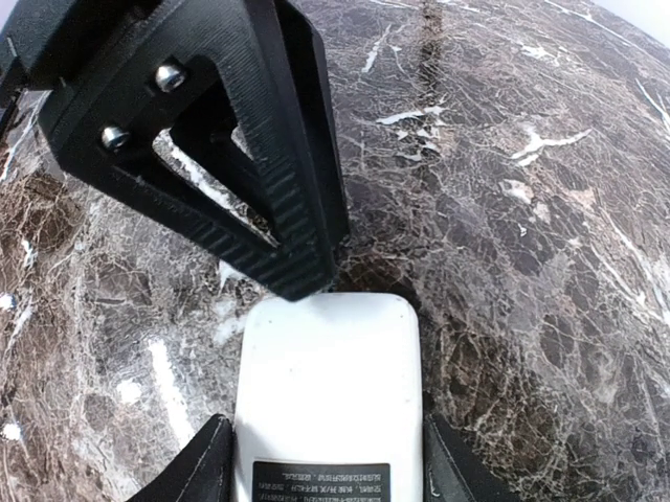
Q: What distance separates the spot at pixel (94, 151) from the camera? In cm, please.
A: 7.2 centimeters
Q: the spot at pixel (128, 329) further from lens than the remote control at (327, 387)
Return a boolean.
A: True
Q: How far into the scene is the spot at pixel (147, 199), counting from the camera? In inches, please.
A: 3.2 inches
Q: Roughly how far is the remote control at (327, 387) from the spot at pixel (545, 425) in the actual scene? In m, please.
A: 0.075 meters
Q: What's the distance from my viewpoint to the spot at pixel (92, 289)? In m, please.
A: 0.144 meters
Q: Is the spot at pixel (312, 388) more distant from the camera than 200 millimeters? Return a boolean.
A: False
